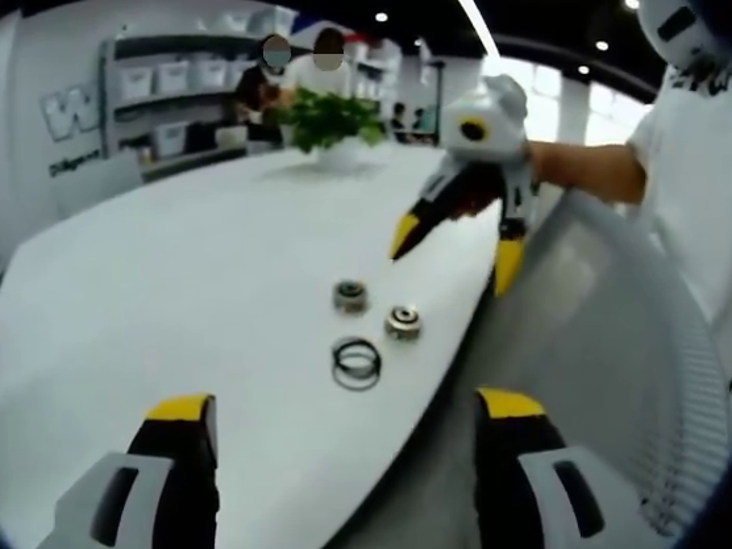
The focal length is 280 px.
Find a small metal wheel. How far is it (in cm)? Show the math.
Pixel: (403, 324)
Edge pixels: (402, 307), (402, 340)
Size in the image = 340 − 307 = 33 px
Real size ≈ 3.5 cm
Depth = focal length × real size / size in the image = 280 × 3.5 / 33 = 29.7 cm
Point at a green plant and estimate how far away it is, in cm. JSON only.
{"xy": [321, 120], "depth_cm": 81.1}
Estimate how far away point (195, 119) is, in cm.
218.5
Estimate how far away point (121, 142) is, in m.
1.736
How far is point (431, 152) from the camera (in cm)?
154.7
